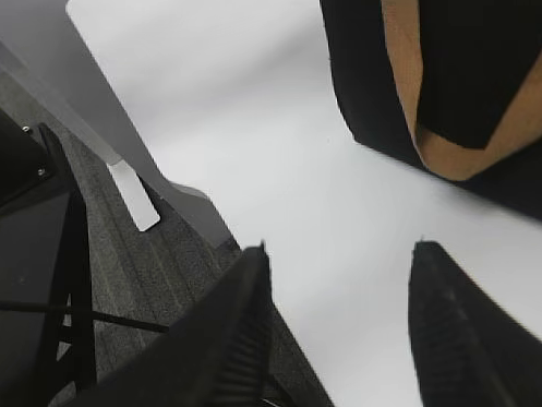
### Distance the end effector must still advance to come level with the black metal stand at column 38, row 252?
27.9 centimetres

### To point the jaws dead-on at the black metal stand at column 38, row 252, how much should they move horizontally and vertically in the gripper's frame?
left by 23.9 centimetres, then down by 16.2 centimetres

